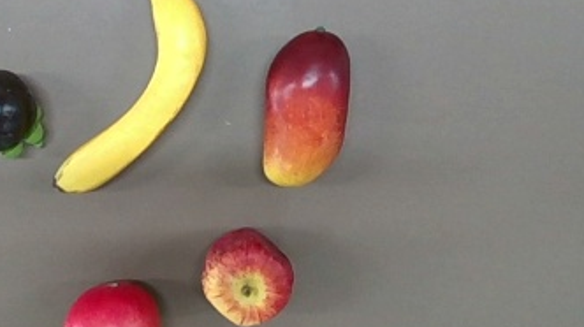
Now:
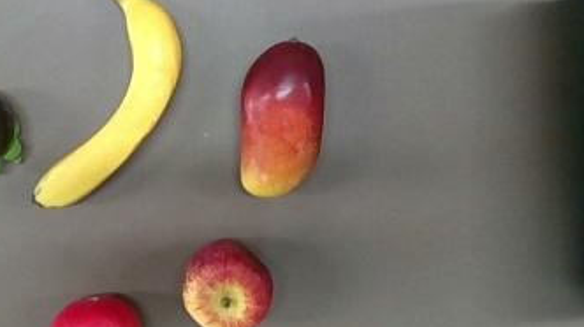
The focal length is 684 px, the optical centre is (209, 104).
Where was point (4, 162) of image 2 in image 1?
[26, 146]
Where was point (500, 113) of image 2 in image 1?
[523, 107]
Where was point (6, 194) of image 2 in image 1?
[26, 178]
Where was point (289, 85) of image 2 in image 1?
[315, 74]
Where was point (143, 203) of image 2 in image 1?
[164, 190]
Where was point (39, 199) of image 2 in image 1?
[60, 184]
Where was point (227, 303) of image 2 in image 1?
[248, 291]
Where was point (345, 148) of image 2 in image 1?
[368, 139]
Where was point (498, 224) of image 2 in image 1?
[519, 218]
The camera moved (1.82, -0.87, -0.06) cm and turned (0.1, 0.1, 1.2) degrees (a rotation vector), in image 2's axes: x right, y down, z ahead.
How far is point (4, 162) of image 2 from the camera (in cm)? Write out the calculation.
In image 1: (26, 146)
Lens distortion: small
With the camera's turn undone = (26, 146) rotated by (-0.1, -0.1, -1.2) degrees = (26, 151)
Parallax in x = 26 - 4 = 22 px
Pixels from centre = 26 - 209 = -183 px
Depth = (focal length · move right - pixels from centre · move ahead) / parallax = (684 · 1.82 - (-183) · (-0.06)) / 22 = (1244.88 - 10.98) / 22 = 1233.9 / 22 = 56.1 cm
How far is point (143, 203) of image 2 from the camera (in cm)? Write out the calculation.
In image 1: (164, 190)
Lens distortion: small
With the camera's turn undone = (164, 190) rotated by (-0.1, -0.1, -1.2) degrees = (165, 192)
Parallax in x = 165 - 143 = 22 px
Pixels from centre = 165 - 209 = -44 px
Depth = (focal length · move right - pixels from centre · move ahead) / parallax = (684 · 1.82 - (-44) · (-0.06)) / 22 = (1244.88 - 2.64) / 22 = 1242.24 / 22 = 56.5 cm
